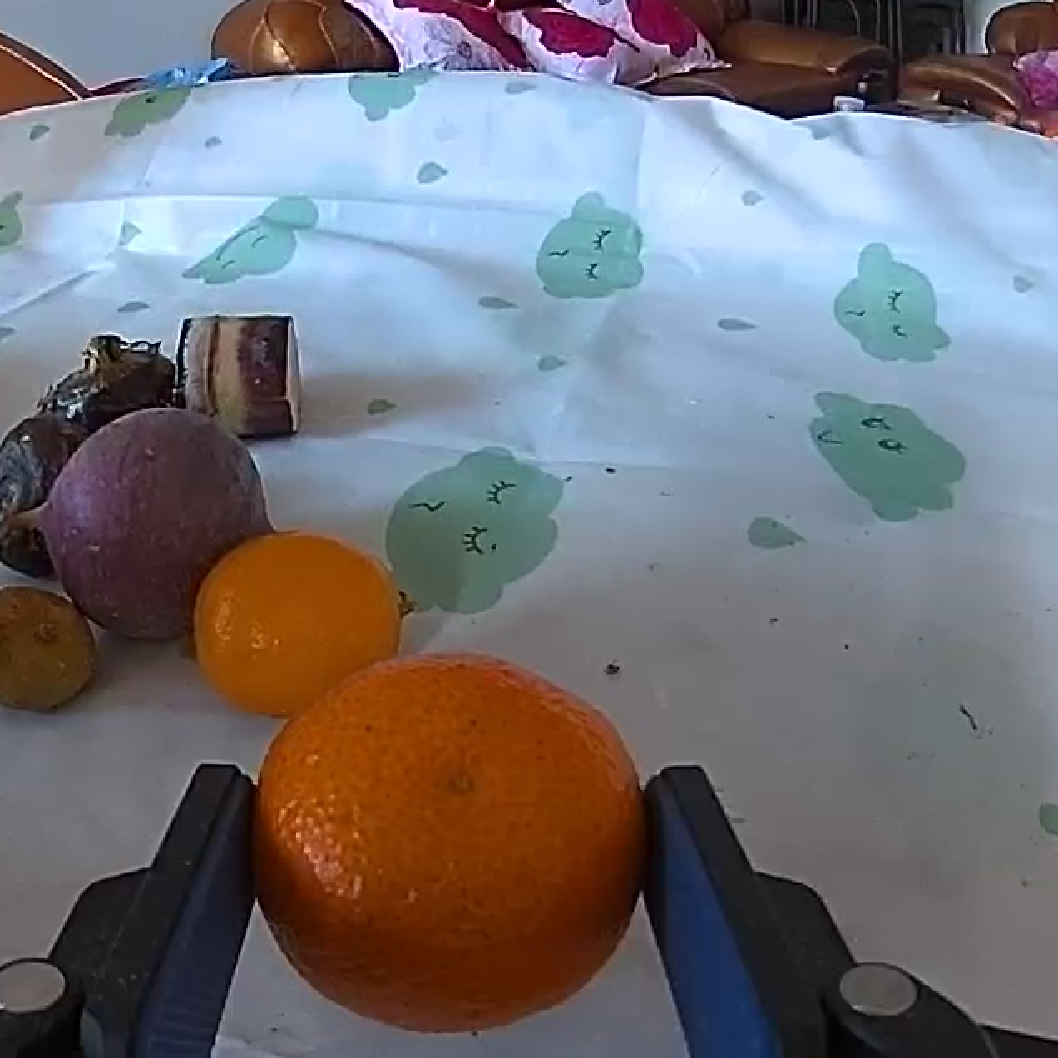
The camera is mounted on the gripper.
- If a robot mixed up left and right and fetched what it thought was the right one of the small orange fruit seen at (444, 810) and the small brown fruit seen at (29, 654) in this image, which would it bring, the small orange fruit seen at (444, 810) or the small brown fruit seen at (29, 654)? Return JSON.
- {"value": "the small brown fruit"}
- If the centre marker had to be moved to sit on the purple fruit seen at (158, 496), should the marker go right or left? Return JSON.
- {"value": "left"}
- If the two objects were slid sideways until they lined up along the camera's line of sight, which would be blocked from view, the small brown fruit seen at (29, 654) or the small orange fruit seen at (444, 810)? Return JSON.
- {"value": "the small brown fruit"}
